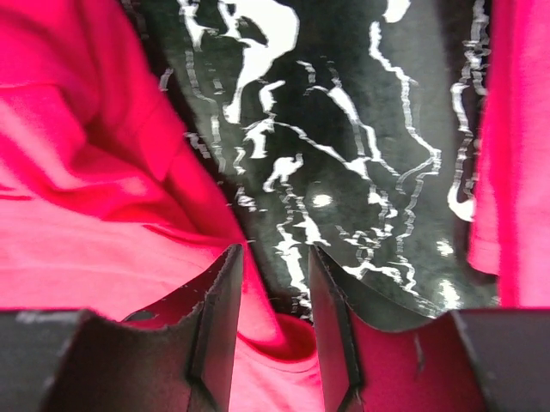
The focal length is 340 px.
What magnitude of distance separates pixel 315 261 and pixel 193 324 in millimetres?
65

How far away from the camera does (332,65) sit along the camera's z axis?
0.442 feet

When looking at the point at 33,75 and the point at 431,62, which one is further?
the point at 431,62

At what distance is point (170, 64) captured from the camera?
134mm

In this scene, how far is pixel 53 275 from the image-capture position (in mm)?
189

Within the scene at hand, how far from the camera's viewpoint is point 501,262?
6.59 inches

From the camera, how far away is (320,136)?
0.150 meters

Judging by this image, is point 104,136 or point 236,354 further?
point 236,354

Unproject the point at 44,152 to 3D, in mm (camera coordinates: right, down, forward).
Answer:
(-72, -18, 102)

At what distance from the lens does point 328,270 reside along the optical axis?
0.112 metres

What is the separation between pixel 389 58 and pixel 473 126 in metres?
0.051

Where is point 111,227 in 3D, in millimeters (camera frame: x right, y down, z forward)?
(-78, 8, 157)

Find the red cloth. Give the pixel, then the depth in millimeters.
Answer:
[103,249], 167 millimeters

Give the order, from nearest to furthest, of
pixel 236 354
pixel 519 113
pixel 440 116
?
pixel 519 113 < pixel 440 116 < pixel 236 354

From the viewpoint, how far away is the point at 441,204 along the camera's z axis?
0.557ft

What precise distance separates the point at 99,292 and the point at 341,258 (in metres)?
0.142

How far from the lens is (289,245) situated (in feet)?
0.598

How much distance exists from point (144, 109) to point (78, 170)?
0.034 meters
